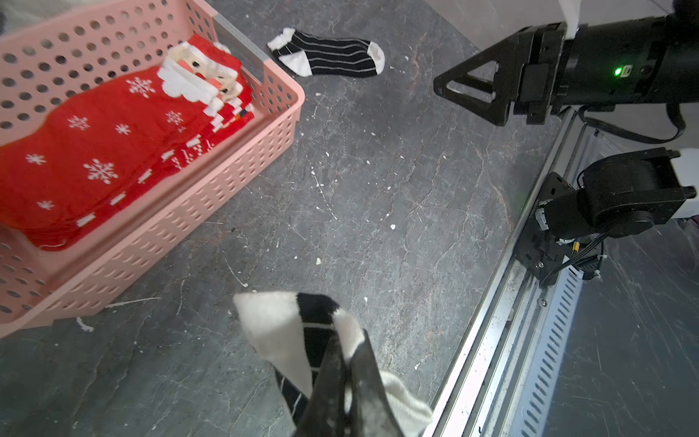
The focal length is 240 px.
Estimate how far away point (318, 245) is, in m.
0.304
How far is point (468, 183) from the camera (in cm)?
40.1
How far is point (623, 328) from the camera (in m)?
0.374
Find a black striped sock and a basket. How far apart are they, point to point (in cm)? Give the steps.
Black striped sock: at (311, 55), depth: about 40.4 cm
Basket: at (98, 43), depth: about 26.6 cm
Offset across the image: about 22.3 cm
Depth offset = 40.4 - 26.6 = 13.8 cm
Distance = sqrt(offset across the image^2 + depth offset^2) = sqrt(22.3^2 + 13.8^2) = 26.2 cm
